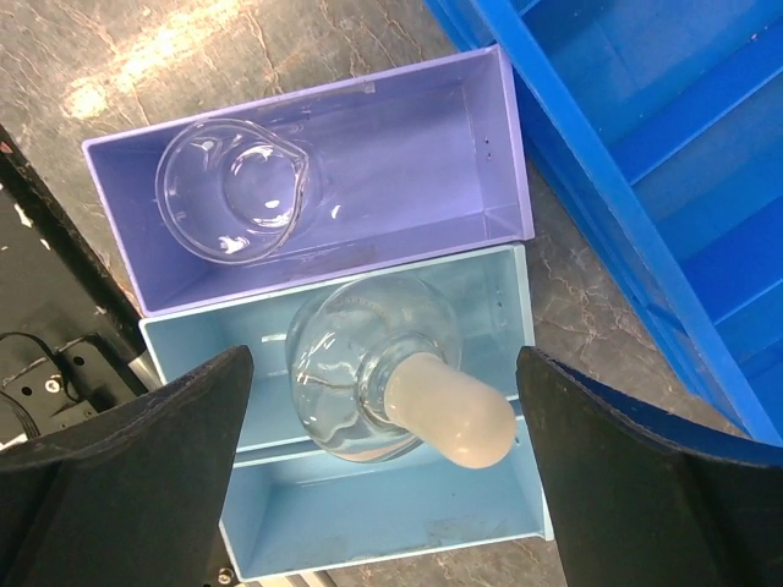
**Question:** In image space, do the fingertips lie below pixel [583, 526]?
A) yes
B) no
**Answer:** B

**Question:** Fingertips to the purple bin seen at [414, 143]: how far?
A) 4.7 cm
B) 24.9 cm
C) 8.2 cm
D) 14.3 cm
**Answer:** D

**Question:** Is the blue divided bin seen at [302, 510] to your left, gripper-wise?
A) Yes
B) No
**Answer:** A

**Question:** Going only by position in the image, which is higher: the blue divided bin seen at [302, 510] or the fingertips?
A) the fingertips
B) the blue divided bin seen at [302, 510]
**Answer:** A

